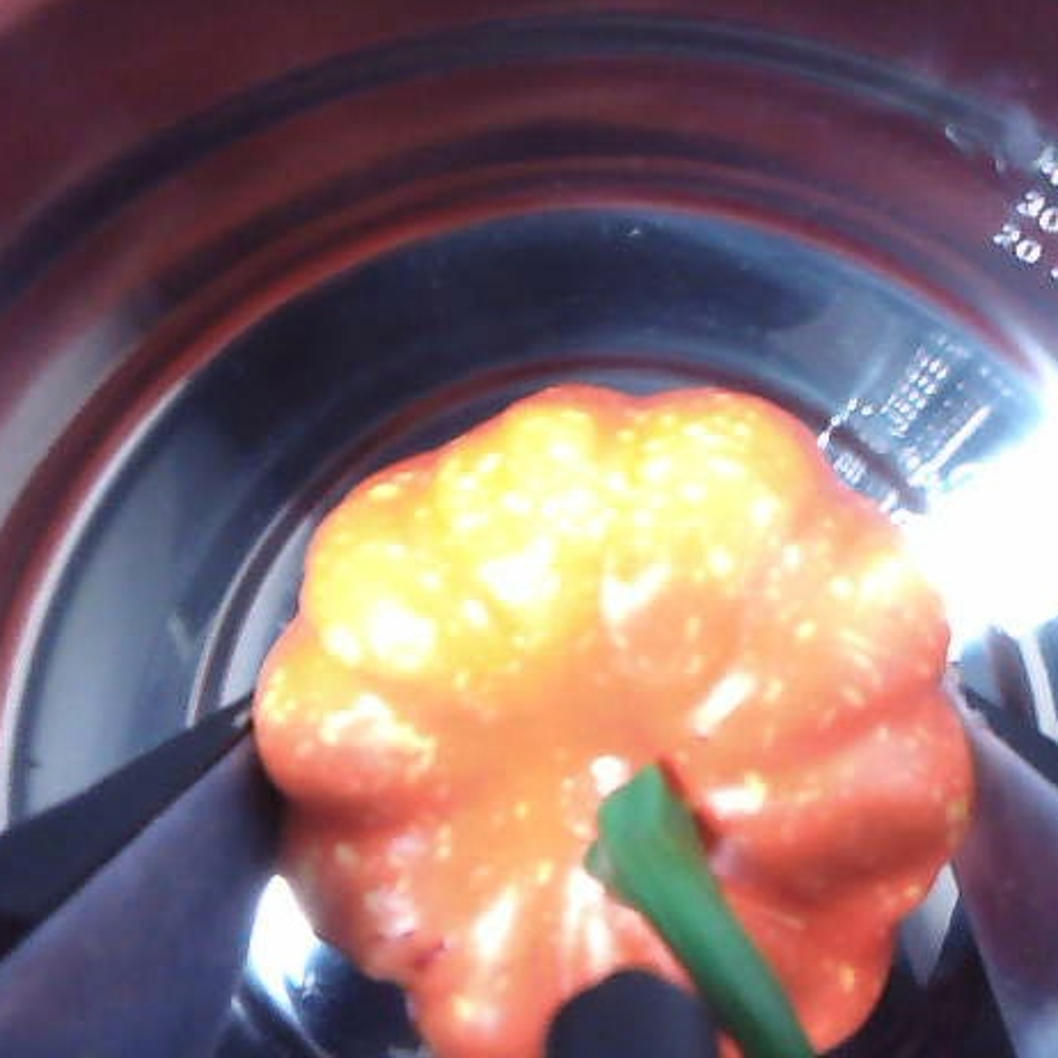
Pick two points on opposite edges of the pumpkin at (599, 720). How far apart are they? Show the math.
Physical size ≈ 7.5 cm
Endpoints: (255, 734), (948, 706)
Size in the image = √((948 - 255)² + (734 - 706)²) = 694 px
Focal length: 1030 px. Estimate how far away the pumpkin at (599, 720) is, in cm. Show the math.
Distance from the camera = focal length × physical size / size in the image = 1030 × 7.5 / 694 = 11.1 cm
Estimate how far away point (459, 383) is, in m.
0.184
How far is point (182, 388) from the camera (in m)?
0.161
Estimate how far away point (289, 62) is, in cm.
13.4
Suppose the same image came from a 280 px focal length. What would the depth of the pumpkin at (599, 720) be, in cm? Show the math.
Distance from the camera = focal length × physical size / size in the image = 280 × 7.5 / 694 = 3.0 cm
